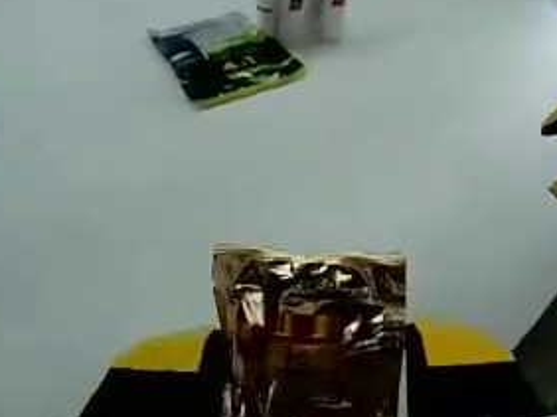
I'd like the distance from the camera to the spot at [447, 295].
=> 23.9 centimeters, roughly.
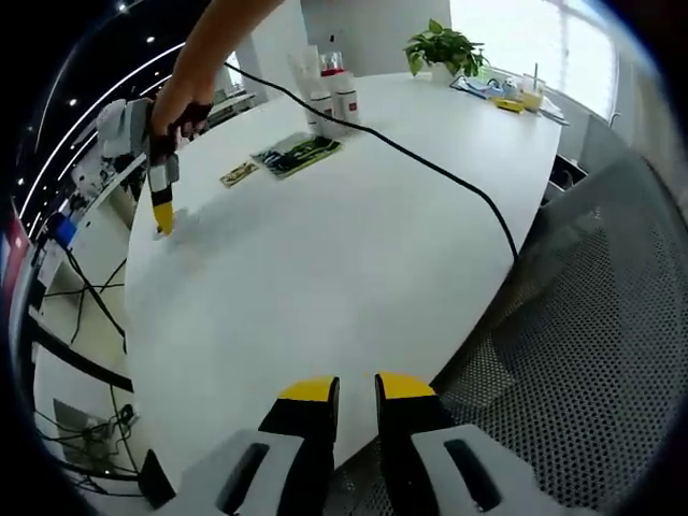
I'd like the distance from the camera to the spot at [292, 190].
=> 26.8 centimeters, roughly.
